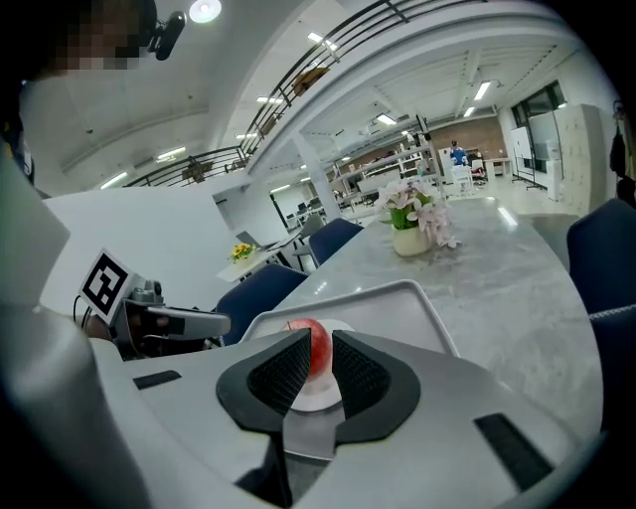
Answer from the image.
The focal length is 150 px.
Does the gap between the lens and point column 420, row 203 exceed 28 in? no
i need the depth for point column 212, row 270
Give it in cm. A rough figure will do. around 225 cm
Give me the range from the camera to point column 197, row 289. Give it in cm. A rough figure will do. around 204 cm
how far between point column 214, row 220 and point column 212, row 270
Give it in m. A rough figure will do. around 0.90 m
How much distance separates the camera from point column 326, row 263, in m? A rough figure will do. around 0.56 m
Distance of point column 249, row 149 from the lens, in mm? around 3746 mm
